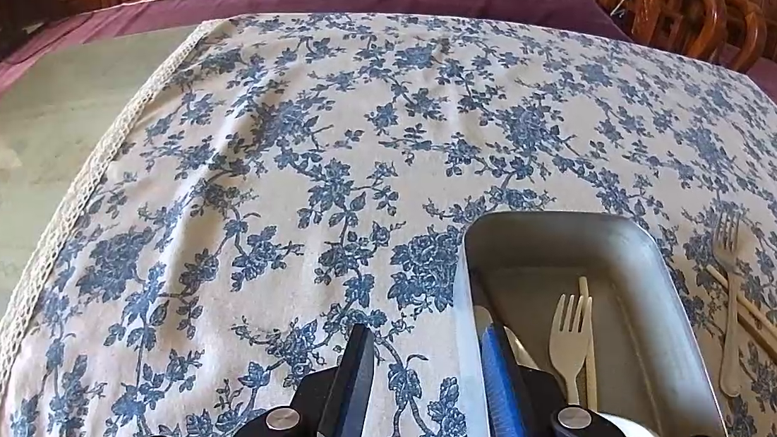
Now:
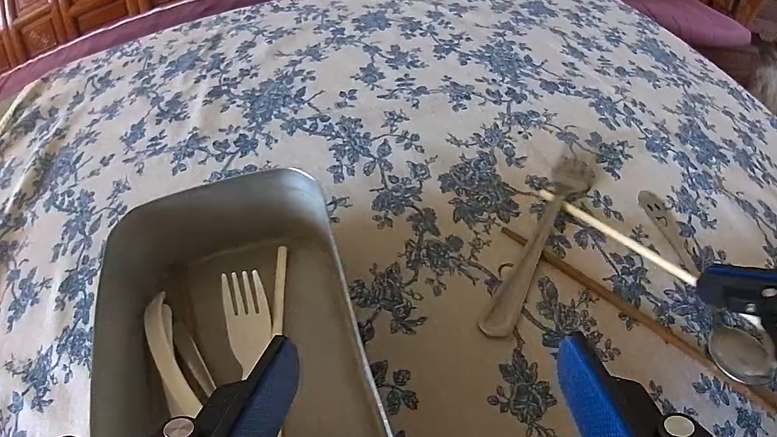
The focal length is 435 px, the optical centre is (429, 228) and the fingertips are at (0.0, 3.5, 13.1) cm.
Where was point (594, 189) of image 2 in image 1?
[776, 280]
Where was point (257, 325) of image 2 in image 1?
[577, 343]
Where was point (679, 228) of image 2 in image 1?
out of view
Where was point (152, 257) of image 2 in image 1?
[475, 260]
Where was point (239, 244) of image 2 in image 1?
[542, 265]
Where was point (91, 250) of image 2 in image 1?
[358, 228]
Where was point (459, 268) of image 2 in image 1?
[702, 323]
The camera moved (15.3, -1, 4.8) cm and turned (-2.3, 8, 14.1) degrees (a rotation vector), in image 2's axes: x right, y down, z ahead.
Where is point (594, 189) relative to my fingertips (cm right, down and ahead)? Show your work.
In image 1: (776, 280)
Lens distortion: too large to triangulate
Depth ≈ 29.3 cm
Right of the camera ≈ 11.7 cm
Down from the camera ≈ -2.8 cm
Offset = (right, down, depth) − fingertips = (11.7, -2.8, 29.3) − (0.0, 3.5, 13.1) = (11.7, -6.3, 16.2) cm
Between the fingers? no
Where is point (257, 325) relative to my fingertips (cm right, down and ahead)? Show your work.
In image 1: (577, 343)
Lens distortion: too large to triangulate
Depth ≈ 20.5 cm
Right of the camera ≈ -8.7 cm
Down from the camera ≈ 5.0 cm
Offset = (right, down, depth) − fingertips = (-8.7, 5.0, 20.5) − (0.0, 3.5, 13.1) = (-8.7, 1.5, 7.4) cm
Between the fingers? no
